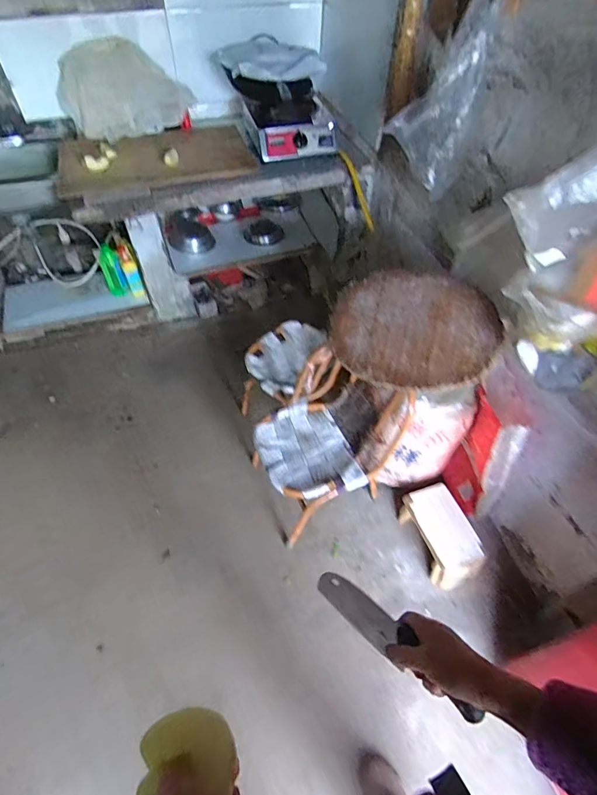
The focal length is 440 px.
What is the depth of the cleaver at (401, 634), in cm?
55.1
